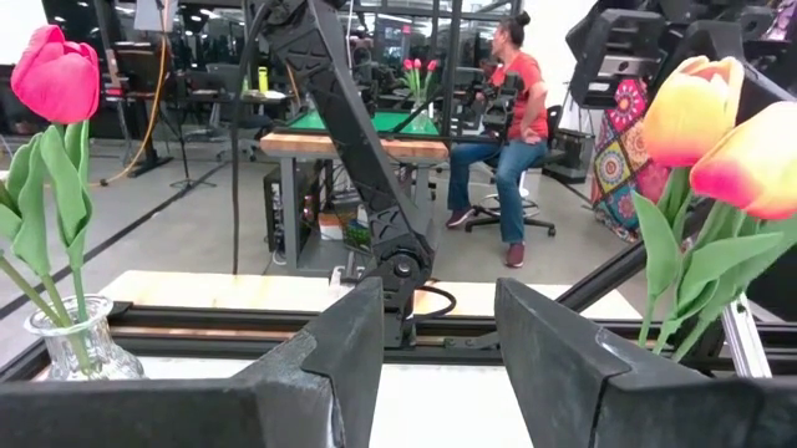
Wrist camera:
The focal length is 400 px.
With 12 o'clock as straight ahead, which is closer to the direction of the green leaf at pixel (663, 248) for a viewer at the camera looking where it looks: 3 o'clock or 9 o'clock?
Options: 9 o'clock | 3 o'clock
3 o'clock
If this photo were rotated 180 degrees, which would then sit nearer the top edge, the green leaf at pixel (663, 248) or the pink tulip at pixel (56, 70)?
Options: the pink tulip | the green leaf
the green leaf
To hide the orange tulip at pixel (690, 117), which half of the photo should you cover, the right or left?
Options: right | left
right
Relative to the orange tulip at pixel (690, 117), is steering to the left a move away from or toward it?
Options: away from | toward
away from
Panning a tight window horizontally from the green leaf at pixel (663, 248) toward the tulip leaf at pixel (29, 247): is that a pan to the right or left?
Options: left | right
left
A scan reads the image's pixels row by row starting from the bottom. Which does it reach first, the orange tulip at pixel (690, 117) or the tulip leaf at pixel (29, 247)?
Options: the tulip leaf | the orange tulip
the tulip leaf
